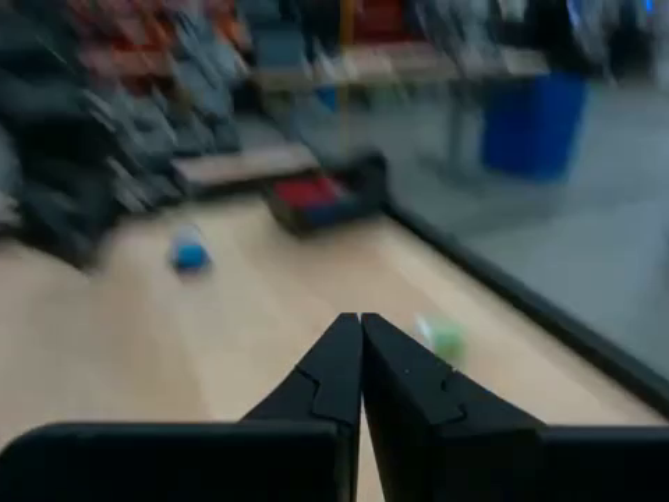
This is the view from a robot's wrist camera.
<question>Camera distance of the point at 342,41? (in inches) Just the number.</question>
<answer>139.6</answer>
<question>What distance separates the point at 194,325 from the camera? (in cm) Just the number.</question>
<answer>41.7</answer>
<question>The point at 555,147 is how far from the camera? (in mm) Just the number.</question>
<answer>3008</answer>
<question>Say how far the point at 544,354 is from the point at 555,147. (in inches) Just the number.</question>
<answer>117.9</answer>
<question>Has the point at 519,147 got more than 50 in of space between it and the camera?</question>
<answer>yes</answer>
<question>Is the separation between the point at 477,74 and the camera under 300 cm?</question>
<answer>yes</answer>
